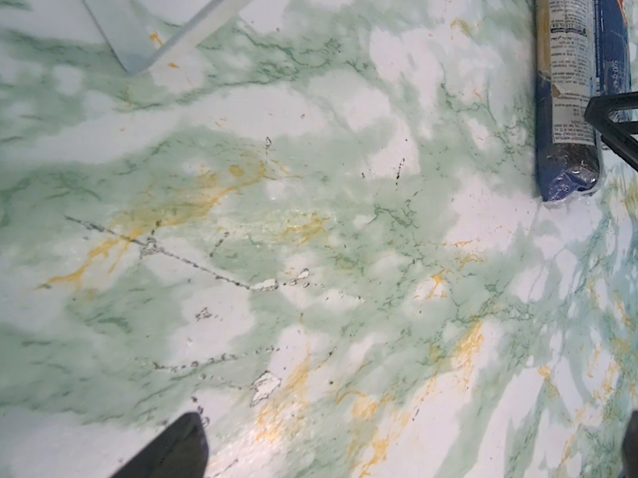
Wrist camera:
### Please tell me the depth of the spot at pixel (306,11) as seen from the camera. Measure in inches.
The depth of the spot at pixel (306,11) is 7.3 inches.

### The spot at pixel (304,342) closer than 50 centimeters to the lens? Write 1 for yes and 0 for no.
1

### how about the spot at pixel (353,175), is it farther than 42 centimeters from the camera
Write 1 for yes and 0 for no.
0

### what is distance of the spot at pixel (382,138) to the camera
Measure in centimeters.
The distance between the lens and the spot at pixel (382,138) is 21.2 centimeters.

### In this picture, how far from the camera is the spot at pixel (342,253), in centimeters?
Along the camera's viewing axis, the spot at pixel (342,253) is 19.9 centimeters out.

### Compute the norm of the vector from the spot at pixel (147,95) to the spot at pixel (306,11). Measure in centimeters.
Taking depth into account, the spot at pixel (147,95) and the spot at pixel (306,11) are 7.8 centimeters apart.

